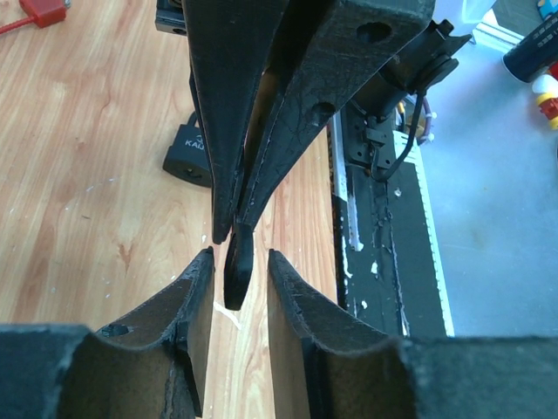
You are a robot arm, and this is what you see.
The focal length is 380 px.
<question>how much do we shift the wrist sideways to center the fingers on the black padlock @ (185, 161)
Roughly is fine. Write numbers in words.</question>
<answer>left fifty-three millimetres</answer>
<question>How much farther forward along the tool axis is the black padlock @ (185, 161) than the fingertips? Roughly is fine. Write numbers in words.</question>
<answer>one hundred seventy-one millimetres</answer>
